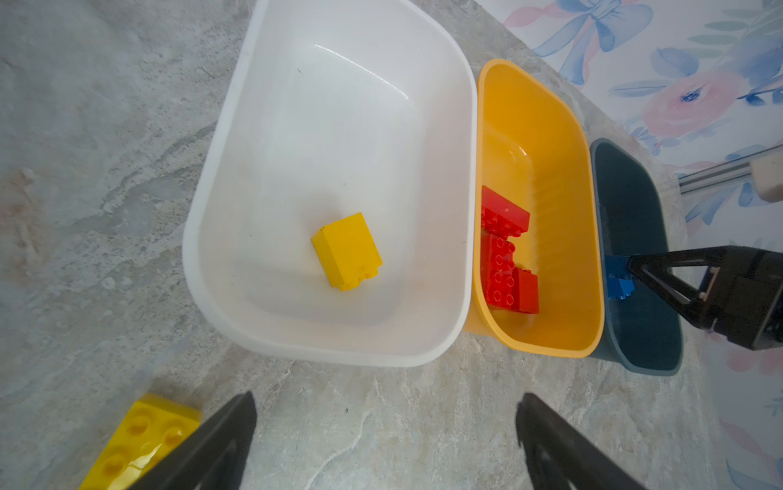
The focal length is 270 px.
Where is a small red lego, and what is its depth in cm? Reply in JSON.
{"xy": [504, 218], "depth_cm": 26.4}
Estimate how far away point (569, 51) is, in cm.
44.1
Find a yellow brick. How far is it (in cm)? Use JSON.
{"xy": [343, 243], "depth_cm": 18.4}
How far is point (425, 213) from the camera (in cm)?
24.6
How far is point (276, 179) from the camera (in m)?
0.20
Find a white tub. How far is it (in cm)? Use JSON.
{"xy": [346, 128], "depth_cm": 23.6}
